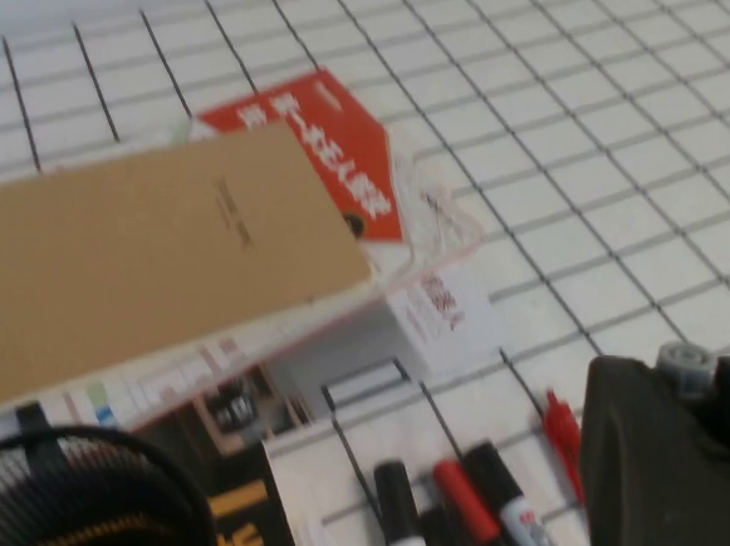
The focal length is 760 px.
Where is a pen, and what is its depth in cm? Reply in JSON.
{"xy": [485, 470], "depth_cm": 34.3}
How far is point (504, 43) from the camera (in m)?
0.57
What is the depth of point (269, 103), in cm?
48.5
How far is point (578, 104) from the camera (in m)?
0.53
